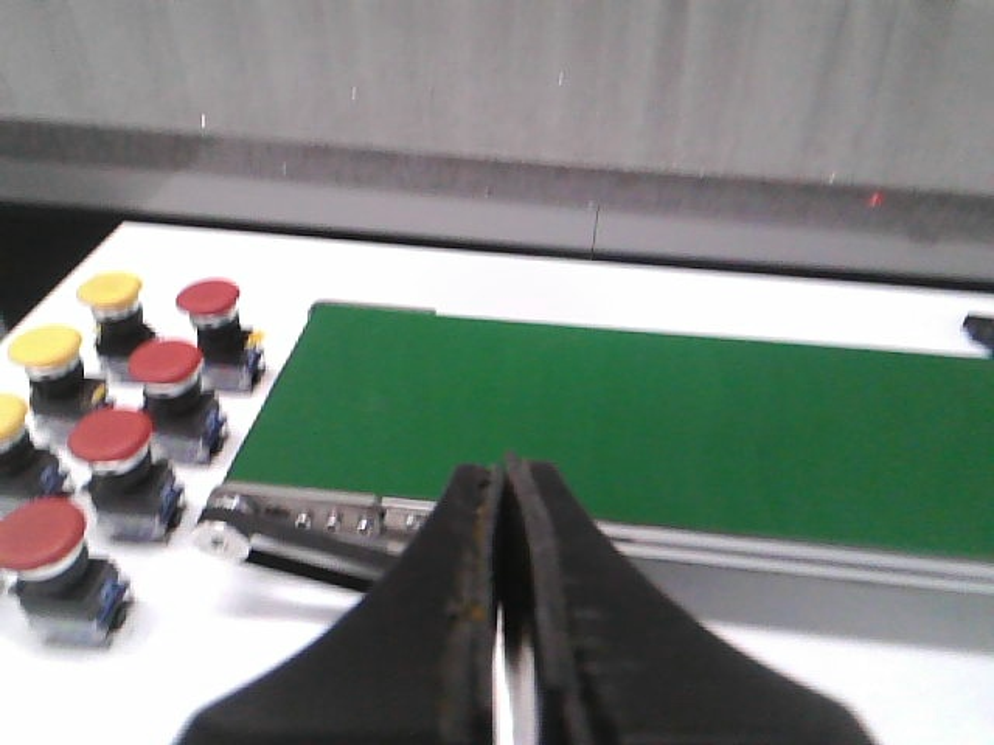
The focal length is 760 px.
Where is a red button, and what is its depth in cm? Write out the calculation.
Pixel: (212, 295)
Endpoints: (177, 297), (238, 297)
Span in the image = 238 - 177 = 61 px
Physical span ≈ 3.6 cm
Depth = focal length * physical span / span in the image = 760 * 3.6 / 61 = 44.9 cm
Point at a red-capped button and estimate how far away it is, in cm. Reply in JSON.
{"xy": [42, 531], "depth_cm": 33.1}
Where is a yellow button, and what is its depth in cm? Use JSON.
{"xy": [50, 345], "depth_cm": 42.7}
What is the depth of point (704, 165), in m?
0.585
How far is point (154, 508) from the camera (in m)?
0.398
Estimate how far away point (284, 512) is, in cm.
35.8
